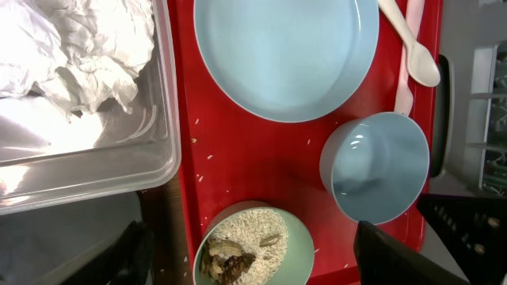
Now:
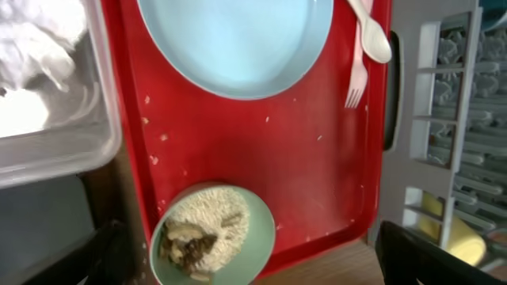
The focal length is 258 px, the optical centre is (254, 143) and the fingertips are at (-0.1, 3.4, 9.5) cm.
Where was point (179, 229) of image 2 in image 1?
[220, 246]
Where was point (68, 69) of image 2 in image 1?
[133, 93]
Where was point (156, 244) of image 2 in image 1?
[198, 259]
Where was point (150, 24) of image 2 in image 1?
[205, 54]
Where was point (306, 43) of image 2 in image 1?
[351, 68]
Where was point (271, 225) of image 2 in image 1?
[310, 248]
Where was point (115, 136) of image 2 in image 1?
[175, 155]
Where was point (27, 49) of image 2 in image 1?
[102, 77]
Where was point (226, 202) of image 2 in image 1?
[265, 222]
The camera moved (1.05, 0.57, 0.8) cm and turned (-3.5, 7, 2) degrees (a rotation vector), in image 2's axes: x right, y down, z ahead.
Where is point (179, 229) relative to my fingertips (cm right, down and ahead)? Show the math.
Match in image 1: (220, 246)
Lens distortion: small
Without the rotation = (220, 246) rotated by (3.5, -7, -2) degrees = (192, 232)
Shift in x = 192 - 179 = 13 px
Pixels from centre = 192 - 254 = -62 px
Depth = (focal length * move right - pixels from centre * move ahead) / shift = (258 * 1.05 - (-62) * 0.8) / 13 = (270.9 - (-49.6)) / 13 = 320.5 / 13 = 24.7 cm
Right of the camera ~ -7.2 cm
Down from the camera ~ 8.4 cm
Offset = (right, down, depth) - fingertips = (-7.2, 8.4, 24.7) - (-0.1, 3.4, 9.5) = (-7.1, 5.0, 15.2) cm
Between the fingers? no
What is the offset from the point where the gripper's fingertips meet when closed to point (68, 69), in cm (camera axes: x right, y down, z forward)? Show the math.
Match in image 1: (133, 93)
Lens distortion: small
Without the rotation = (133, 93) rotated by (3.5, -7, -2) degrees = (88, 78)
Shift in x = 88 - 68 = 20 px
Pixels from centre = 88 - 254 = -166 px
Depth = (focal length * move right - pixels from centre * move ahead) / shift = (258 * 1.05 - (-166) * 0.8) / 20 = (270.9 - (-132.8)) / 20 = 403.7 / 20 = 20.2 cm
Right of the camera ~ -14.7 cm
Down from the camera ~ -5.9 cm
Offset = (right, down, depth) - fingertips = (-14.7, -5.9, 20.2) - (-0.1, 3.4, 9.5) = (-14.6, -9.3, 10.7) cm
Between the fingers? no
